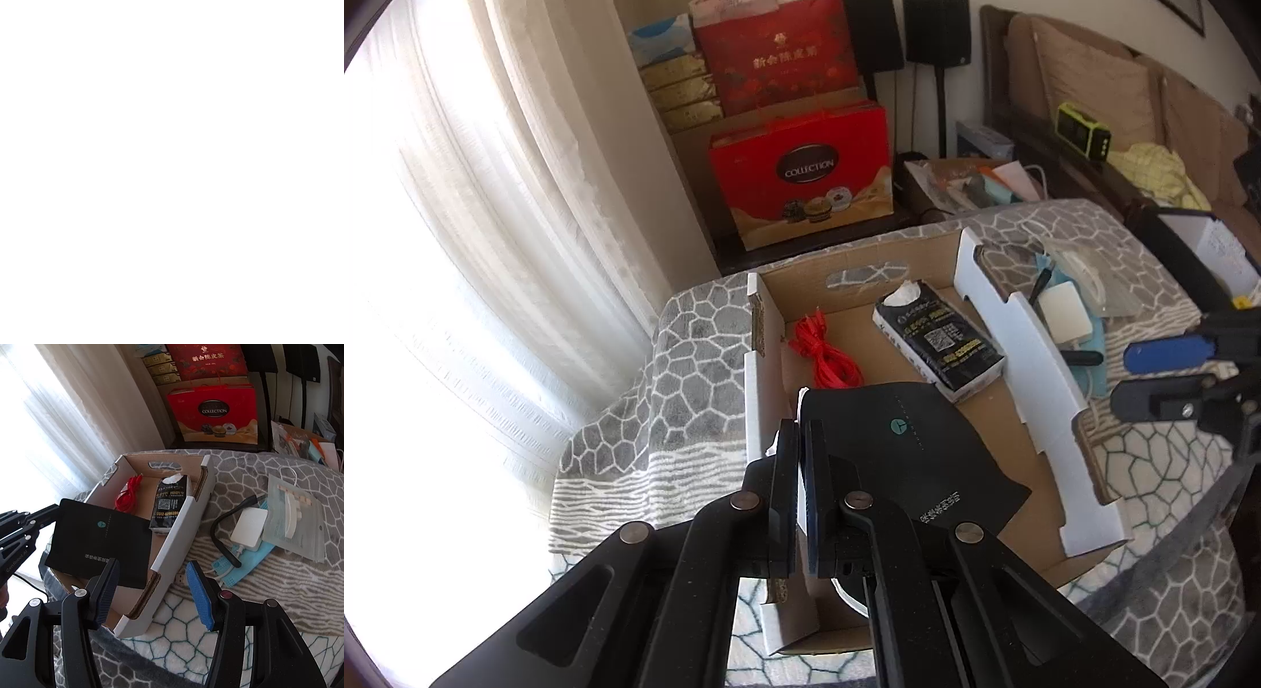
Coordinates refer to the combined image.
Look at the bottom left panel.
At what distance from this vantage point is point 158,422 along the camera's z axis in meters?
0.639

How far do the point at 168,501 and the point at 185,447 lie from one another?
502mm

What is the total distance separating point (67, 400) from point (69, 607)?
17.74 inches

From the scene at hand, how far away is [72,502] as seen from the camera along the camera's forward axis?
0.186m

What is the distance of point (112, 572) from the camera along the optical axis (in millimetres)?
93

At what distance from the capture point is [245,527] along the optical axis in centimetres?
19.2

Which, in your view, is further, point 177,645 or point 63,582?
point 63,582

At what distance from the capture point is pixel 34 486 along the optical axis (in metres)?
0.377

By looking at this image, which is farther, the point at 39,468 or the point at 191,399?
the point at 191,399

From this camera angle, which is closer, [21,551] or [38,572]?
[21,551]

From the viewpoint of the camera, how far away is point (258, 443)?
548mm

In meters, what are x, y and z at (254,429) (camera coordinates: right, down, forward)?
(0.320, -0.323, 0.495)

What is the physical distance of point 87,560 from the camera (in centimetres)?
17.3

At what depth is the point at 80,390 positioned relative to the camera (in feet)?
0.848

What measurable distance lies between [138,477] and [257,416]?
49.6cm

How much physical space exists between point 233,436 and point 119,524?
57.7 cm

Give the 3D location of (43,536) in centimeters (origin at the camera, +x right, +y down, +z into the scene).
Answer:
(-45.2, 7.3, 44.2)
